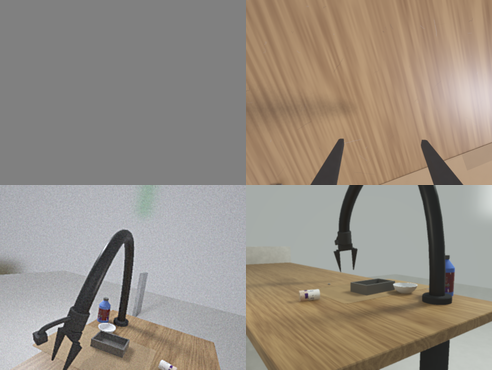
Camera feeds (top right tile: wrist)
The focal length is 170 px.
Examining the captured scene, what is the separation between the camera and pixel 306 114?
17.3cm

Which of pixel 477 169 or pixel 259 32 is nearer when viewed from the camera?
pixel 259 32

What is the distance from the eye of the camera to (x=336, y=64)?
6.53 inches

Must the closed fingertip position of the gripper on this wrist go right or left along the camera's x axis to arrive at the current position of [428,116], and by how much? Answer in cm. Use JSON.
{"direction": "right", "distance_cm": 5.4}

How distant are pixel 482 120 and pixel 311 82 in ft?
0.631

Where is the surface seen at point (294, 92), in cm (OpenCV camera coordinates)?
(-7.2, 0.0, 16.7)

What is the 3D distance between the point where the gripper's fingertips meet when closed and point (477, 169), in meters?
0.153

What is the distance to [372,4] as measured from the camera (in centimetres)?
15.8

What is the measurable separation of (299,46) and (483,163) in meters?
0.244

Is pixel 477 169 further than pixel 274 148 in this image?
Yes

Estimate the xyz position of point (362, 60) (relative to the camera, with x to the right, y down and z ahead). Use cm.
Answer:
(-0.6, -3.1, 16.8)

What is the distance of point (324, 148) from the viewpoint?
18.2 centimetres

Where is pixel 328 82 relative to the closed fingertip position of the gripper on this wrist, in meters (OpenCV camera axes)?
(-0.051, -0.048, 0.034)

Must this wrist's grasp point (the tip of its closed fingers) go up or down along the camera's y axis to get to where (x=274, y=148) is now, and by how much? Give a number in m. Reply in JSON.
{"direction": "down", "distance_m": 0.019}

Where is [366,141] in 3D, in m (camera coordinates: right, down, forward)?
(-0.002, 0.053, 0.186)

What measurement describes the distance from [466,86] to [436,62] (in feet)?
0.145

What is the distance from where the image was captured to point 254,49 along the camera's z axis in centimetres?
15.5

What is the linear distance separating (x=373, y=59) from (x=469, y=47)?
0.330ft

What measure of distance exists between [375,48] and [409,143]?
11.0cm

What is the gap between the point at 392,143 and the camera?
0.190 meters

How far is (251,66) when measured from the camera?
0.157 m

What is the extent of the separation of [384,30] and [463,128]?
0.460ft

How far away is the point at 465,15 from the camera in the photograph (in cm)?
17.0

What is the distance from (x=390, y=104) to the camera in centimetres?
18.0

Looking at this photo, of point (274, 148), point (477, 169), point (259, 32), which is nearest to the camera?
point (259, 32)

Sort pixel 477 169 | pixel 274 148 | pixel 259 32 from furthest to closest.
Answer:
pixel 477 169 > pixel 274 148 > pixel 259 32
